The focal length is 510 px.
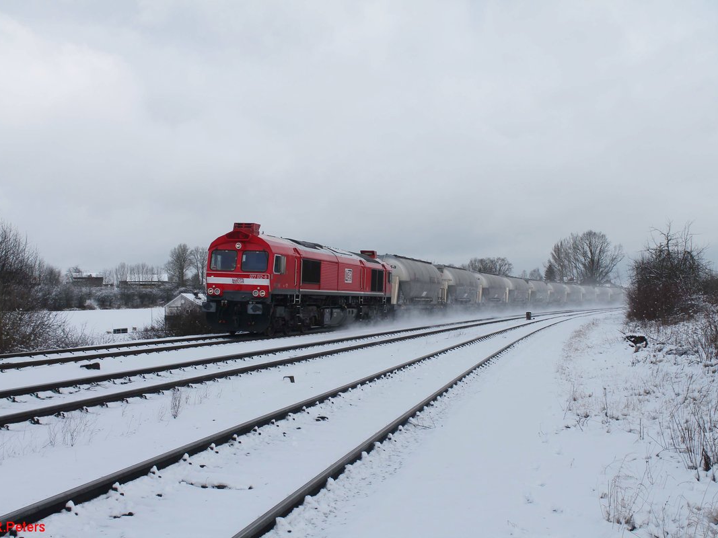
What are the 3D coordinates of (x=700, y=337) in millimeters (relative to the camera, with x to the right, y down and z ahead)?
(8292, 1674, 12146)

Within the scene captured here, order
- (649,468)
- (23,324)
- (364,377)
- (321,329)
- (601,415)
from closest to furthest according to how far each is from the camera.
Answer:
(649,468) < (601,415) < (364,377) < (23,324) < (321,329)

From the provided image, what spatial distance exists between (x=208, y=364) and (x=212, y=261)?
282 inches

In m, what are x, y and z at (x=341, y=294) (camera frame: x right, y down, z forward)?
(-0.75, 1.09, 22.14)

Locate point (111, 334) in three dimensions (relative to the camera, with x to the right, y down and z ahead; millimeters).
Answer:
(-14881, 3952, 31212)

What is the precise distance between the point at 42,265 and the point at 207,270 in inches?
615

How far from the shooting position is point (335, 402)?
8.09 m

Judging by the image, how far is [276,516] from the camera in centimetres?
383

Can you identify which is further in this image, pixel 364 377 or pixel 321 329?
pixel 321 329

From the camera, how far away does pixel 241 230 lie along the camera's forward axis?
17.7 meters

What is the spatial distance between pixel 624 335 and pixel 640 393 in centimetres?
1071

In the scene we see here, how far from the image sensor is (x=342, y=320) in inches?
896

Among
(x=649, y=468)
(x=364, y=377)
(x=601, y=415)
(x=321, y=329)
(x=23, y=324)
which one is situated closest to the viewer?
(x=649, y=468)

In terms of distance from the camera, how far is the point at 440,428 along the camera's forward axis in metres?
7.04

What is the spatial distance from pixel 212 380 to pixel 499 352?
921 cm

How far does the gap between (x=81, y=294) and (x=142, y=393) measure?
7403cm

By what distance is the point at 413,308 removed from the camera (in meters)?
32.1

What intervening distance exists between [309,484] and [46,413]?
418cm

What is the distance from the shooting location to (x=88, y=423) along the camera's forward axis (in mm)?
6471

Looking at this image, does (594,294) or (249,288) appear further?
(594,294)

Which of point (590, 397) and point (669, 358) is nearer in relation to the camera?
point (590, 397)

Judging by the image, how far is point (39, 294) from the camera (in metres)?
22.6

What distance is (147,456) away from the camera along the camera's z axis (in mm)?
5163
